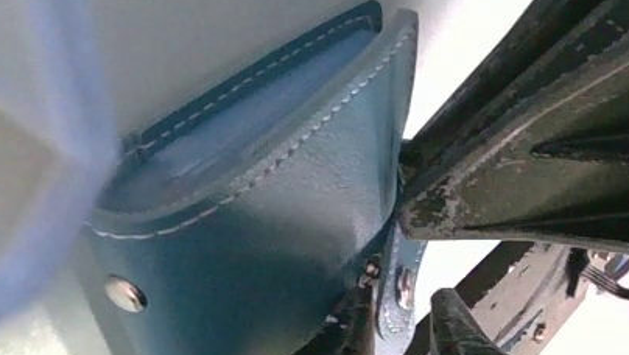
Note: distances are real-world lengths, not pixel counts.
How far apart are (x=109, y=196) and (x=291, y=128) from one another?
1.18 inches

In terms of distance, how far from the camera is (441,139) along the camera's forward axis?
0.475 ft

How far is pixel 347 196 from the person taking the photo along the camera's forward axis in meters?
0.129

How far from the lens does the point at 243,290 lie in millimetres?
118

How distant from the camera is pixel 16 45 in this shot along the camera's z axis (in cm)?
9.2

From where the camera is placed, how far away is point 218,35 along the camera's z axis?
0.114 meters

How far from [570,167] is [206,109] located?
0.232 ft

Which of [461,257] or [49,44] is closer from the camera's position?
[49,44]

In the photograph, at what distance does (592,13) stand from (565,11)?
13 millimetres

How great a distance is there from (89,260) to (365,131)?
5.2 cm

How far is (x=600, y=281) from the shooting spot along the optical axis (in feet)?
1.182

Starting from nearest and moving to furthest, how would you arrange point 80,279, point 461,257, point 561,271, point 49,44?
point 49,44
point 80,279
point 461,257
point 561,271

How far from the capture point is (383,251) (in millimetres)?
146

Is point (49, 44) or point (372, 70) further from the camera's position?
point (372, 70)

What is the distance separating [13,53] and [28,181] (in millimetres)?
19

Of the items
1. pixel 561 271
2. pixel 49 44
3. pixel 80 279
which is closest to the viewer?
pixel 49 44

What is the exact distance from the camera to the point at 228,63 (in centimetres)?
11.8

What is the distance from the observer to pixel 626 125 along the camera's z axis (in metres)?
0.121

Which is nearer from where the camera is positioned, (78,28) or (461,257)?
(78,28)

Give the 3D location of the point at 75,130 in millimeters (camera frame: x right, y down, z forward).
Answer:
(-34, -7, 103)

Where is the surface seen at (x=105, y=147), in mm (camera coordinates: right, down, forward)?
(-31, -4, 108)

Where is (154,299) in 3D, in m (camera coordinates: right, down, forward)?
(-0.025, 0.020, 0.111)

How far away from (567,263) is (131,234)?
0.279 meters
